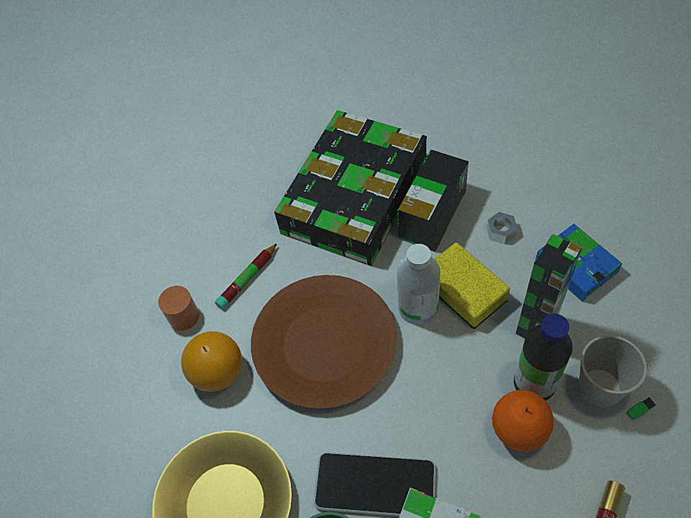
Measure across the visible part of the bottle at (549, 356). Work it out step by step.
Actual size ≈ 5.2 cm
Edges: (523, 347), (567, 362)
Size in pixels = √((567 - 523)² + (362 - 347)²) = 46 px
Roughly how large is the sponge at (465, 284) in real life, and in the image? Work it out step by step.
Actual size ≈ 10.9 cm
Edges: (436, 258), (494, 311)
Size in pixels = √((494 - 436)² + (311 - 258)²) = 79 px
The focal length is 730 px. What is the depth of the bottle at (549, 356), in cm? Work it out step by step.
Distance from the camera = focal length × actual size / size in pixels = 730 × 5.2 / 46 = 82.5 cm
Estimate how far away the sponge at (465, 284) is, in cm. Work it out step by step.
Distance from the camera = focal length × actual size / size in pixels = 730 × 10.9 / 79 = 100.7 cm
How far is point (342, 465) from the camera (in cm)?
90.0
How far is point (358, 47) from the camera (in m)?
1.305
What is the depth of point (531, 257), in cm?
104.6
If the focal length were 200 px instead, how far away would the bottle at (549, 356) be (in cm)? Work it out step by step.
Distance from the camera = focal length × actual size / size in pixels = 200 × 5.2 / 46 = 22.6 cm
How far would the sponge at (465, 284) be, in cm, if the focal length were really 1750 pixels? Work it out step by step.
Distance from the camera = focal length × actual size / size in pixels = 1750 × 10.9 / 79 = 241.5 cm
